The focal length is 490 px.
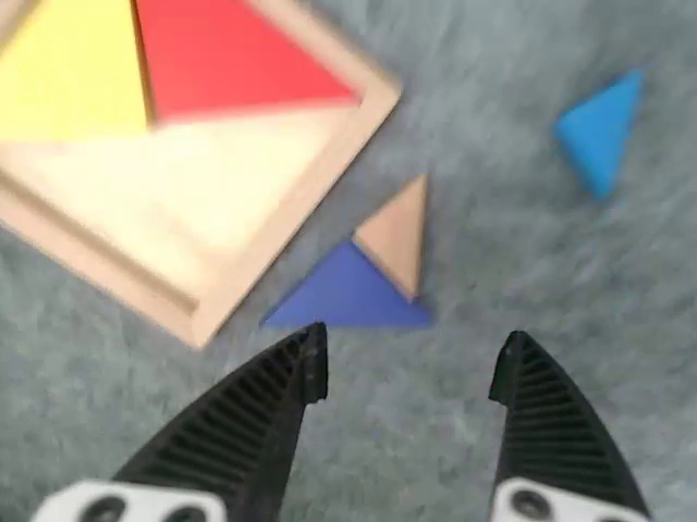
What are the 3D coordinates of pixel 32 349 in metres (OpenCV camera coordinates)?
(-0.123, 0.033, 0.185)

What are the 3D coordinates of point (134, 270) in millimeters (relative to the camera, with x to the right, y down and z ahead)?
(-82, 3, 181)

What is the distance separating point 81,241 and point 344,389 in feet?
0.366

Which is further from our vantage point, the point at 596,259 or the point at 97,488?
the point at 596,259

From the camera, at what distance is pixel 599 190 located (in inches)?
7.15

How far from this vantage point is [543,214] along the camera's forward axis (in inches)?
7.49

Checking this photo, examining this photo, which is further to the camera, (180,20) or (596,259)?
(596,259)

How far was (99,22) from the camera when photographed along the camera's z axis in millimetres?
161

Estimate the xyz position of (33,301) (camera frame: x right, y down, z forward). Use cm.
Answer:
(-12.0, 1.5, 18.1)

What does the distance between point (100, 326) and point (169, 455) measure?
12.2 centimetres

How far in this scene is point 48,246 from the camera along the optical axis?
0.170m

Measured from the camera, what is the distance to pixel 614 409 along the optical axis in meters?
0.211

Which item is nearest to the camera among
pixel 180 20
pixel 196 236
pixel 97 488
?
pixel 97 488

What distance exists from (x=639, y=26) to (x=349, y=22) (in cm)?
10.7

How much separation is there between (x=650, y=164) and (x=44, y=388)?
0.248m

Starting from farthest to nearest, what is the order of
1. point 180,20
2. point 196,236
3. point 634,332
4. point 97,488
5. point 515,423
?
point 634,332
point 196,236
point 180,20
point 515,423
point 97,488

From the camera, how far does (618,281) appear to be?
0.198 metres

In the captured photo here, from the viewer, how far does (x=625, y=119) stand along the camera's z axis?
0.584 feet

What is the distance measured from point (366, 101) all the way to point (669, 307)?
14.8 centimetres

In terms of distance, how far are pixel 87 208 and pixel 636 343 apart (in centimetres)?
22.0

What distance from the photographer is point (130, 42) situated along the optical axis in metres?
0.162

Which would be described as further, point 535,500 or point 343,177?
point 343,177

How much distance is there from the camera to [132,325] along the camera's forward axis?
18.6 cm
